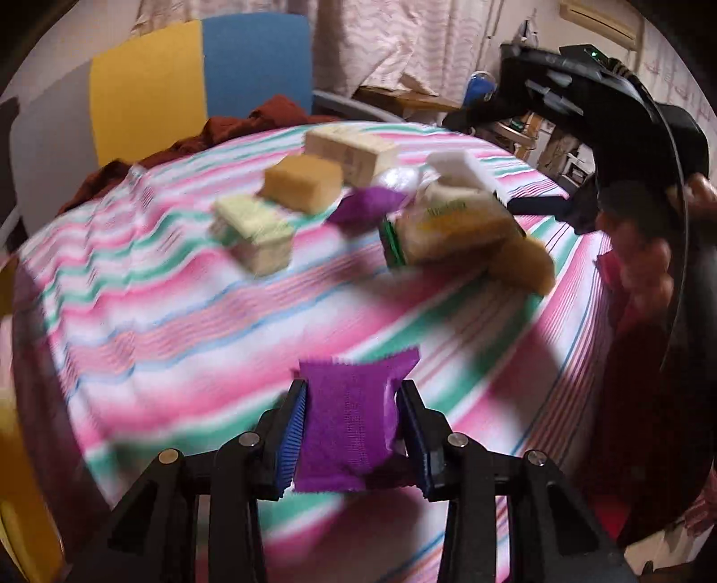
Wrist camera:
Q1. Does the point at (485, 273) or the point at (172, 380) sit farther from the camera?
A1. The point at (485, 273).

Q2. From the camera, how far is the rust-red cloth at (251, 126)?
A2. 38.7 centimetres.

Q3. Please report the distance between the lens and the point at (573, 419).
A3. 13.6 centimetres.

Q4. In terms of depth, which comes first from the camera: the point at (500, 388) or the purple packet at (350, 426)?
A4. The purple packet at (350, 426).

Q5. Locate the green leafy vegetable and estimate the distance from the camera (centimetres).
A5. Not visible.

